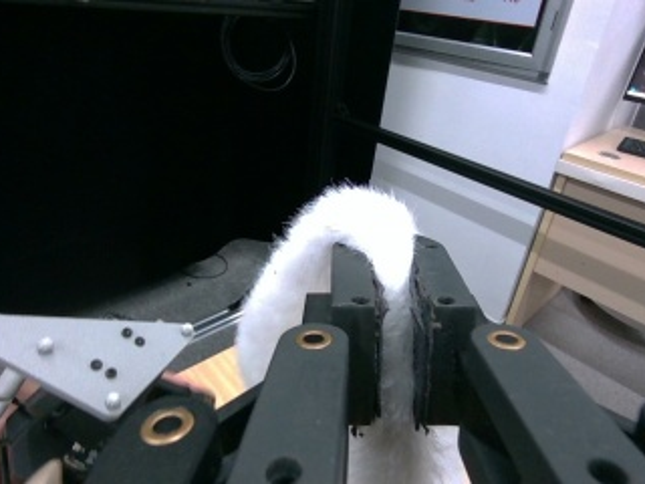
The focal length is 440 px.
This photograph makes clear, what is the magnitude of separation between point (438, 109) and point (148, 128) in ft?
3.114

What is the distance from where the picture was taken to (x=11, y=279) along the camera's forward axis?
1330 millimetres

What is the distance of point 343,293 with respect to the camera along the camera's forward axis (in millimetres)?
84

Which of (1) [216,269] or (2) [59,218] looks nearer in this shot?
(2) [59,218]

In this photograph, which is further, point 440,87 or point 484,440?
point 440,87

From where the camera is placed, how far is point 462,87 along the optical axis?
139.2cm

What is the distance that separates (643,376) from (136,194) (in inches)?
72.99

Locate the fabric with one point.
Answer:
[345, 214]

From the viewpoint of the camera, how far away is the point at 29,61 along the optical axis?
1109mm

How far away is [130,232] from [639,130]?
6.038 ft

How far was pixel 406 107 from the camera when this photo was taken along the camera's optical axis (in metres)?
1.577

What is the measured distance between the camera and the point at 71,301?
1485 millimetres

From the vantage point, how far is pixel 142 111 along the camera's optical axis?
1.361m

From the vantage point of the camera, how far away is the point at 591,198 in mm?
1204

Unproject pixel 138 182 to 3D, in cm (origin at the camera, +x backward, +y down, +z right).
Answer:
(-146.3, -19.4, -59.8)

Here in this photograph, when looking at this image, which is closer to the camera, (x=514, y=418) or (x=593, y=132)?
(x=514, y=418)

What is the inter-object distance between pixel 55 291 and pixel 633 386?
1.939 metres

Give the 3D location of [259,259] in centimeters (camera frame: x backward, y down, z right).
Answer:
(-189.8, 7.3, -26.8)
